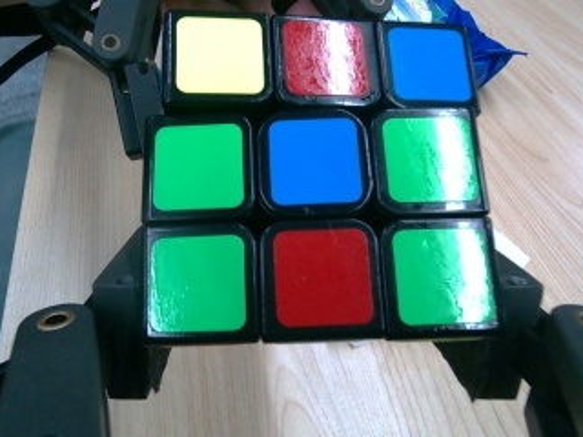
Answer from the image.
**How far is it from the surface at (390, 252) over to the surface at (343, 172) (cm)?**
Roughly 1.7 cm.

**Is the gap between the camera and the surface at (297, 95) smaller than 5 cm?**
No.

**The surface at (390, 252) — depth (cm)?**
Roughly 7.2 cm.

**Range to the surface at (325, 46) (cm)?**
Roughly 7.9 cm.

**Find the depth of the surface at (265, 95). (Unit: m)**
Roughly 0.076 m.

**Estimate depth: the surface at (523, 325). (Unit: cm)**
Roughly 7.6 cm.

